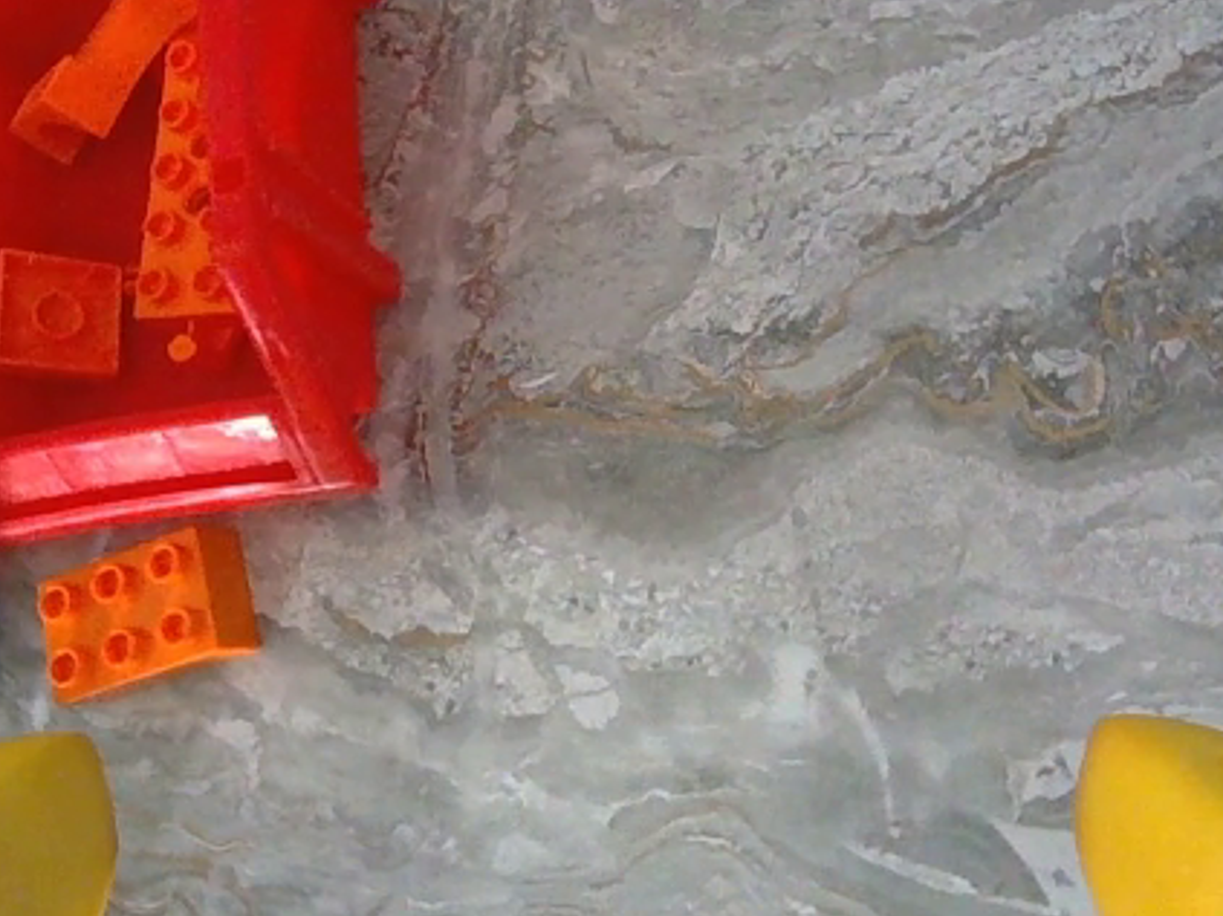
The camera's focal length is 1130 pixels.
Prompt: The containers seen at column 305, row 212 remains still. In the picture, must the orange lego seen at column 151, row 611 travel down or up to get to it?
Response: up

Prompt: Is the orange lego seen at column 151, row 611 less than 7.1 cm wide? Answer yes or no.
Response: yes

